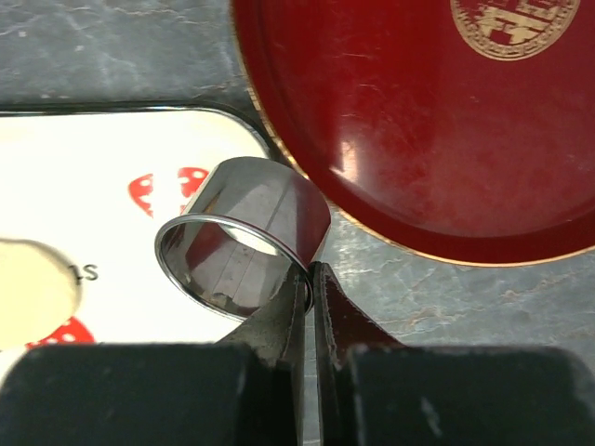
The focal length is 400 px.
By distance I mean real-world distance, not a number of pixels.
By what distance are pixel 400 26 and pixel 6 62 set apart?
0.22 meters

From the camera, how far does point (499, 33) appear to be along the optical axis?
215 mm

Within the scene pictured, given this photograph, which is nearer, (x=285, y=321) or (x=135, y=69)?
(x=285, y=321)

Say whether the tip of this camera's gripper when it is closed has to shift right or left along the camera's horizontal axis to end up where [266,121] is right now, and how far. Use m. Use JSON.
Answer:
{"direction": "left", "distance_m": 0.021}

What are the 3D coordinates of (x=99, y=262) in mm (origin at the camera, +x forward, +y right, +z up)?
(261, -126, -25)

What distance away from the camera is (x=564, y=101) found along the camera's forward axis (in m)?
0.23

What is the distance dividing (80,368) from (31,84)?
0.26m

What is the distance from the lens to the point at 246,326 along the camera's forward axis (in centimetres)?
8.7

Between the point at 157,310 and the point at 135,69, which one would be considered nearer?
the point at 135,69

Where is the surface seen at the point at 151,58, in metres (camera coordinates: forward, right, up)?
(0.228, -0.082, 0.092)

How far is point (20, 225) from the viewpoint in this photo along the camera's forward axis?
0.836 ft

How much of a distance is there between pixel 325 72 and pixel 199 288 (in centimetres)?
13.8

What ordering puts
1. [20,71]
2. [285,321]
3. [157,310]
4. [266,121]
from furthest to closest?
[157,310] → [20,71] → [266,121] → [285,321]

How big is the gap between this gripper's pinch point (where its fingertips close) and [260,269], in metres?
0.03

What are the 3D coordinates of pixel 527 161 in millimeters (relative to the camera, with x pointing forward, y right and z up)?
(235, 139, 37)

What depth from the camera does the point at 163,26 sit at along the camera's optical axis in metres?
0.22

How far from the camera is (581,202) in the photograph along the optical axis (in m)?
0.24

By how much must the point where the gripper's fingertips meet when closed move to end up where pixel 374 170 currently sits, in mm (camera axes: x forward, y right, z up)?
(89, 40, 49)

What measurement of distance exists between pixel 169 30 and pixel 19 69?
0.289 ft

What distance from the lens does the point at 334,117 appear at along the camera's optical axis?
230 millimetres

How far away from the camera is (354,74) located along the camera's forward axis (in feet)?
0.73

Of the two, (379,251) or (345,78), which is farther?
(379,251)

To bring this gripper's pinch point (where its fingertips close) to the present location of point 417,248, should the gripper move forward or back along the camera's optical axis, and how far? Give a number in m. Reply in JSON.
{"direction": "forward", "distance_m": 0.083}

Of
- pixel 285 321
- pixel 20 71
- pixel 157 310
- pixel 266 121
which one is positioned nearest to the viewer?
pixel 285 321

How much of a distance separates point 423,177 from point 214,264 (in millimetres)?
140

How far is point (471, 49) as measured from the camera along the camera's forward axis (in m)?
0.22

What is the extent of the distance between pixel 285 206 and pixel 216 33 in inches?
5.43
